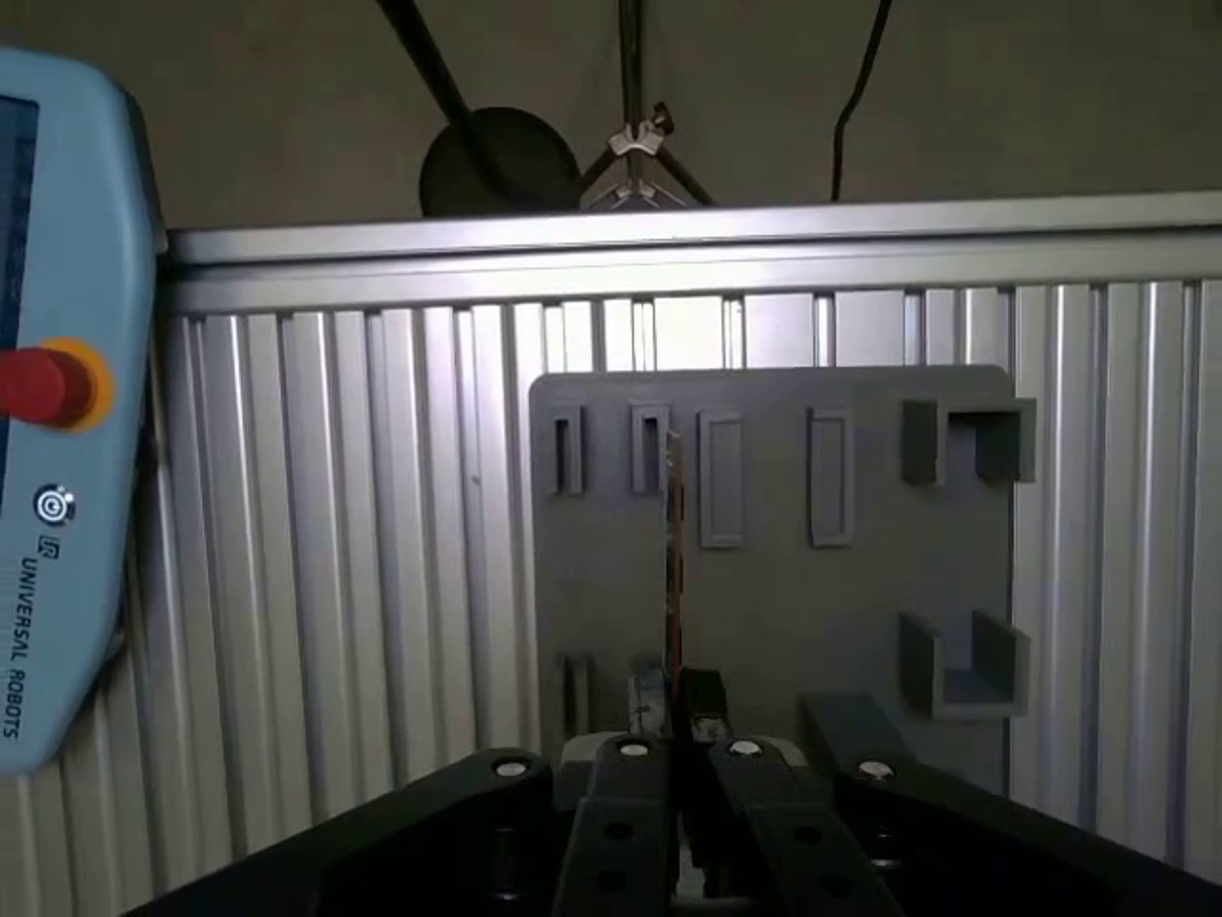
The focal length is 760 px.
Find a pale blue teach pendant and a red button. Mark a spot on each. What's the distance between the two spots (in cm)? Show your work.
Pale blue teach pendant: pixel (65, 478), depth ≈ 30.2 cm
Red button: pixel (42, 383), depth ≈ 27.8 cm
Offset in the image plane ≈ 3.7 cm
Depth offset = 30.2 − 27.8 = 2.4 cm
Distance = √(offset in the image plane² + depth offset²) = √(3.7² + 2.4²) = 4.4 cm
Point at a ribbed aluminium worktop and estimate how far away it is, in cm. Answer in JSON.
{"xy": [346, 574], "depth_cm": 34.3}
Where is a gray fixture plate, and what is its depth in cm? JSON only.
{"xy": [762, 610], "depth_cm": 33.1}
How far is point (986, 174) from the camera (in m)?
1.17
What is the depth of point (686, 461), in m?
0.32
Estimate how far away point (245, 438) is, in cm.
33.8
